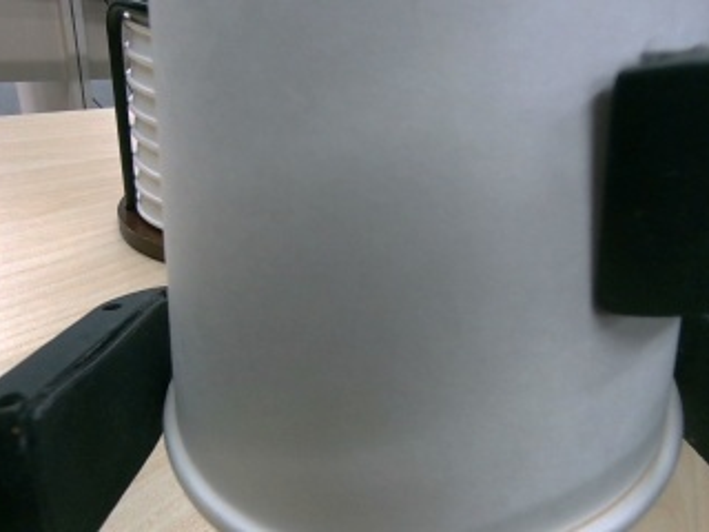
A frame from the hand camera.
Along the camera's viewing axis, the surface at [140, 391] is 7.5 cm out.
In this image, the depth of the surface at [9, 142] is roughly 37.3 cm.
Measured from the camera, the surface at [220, 448] is 6.4 cm away.
